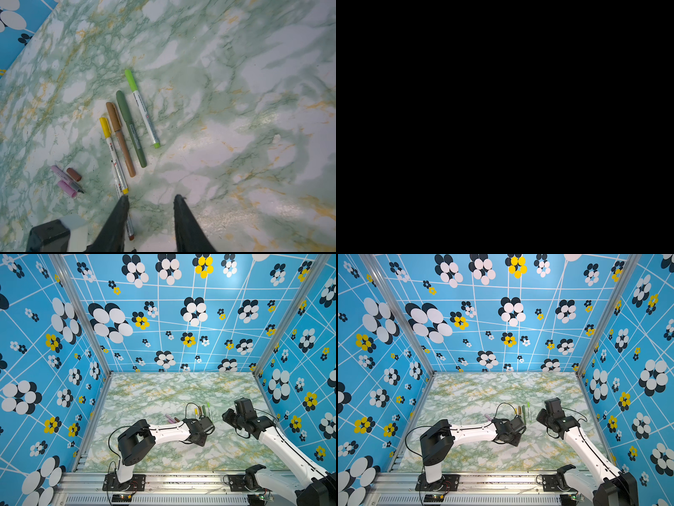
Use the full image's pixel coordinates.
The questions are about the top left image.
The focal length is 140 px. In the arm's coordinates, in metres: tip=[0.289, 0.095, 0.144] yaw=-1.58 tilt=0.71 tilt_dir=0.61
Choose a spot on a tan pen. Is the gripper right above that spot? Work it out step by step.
Tan pen: at (121, 140)
Where the gripper would land: (187, 165)
Offset right in the image: about -0.115 m
Offset up in the image: about 0.035 m
Image right, in the arm's axes = (cos(yaw), sin(yaw)) = (cos(-1.58), sin(-1.58)) = (-0.009, -1.000)
Image up, in the arm's axes = (-sin(yaw), cos(yaw)) = (1.000, -0.009)
Move = offset right * image right + offset up * image up = -0.115 * (-0.009, -1.000) + 0.035 * (1.000, -0.009) = (0.036, 0.115) m
Target = tip + move = (0.289, 0.095) + (0.036, 0.115) = (0.325, 0.210) m
Length of the move = sqrt(0.036^2 + 0.115^2) = 0.121 m
Lined up (within 0.02 m)? 0.121 >= 0.02, so no
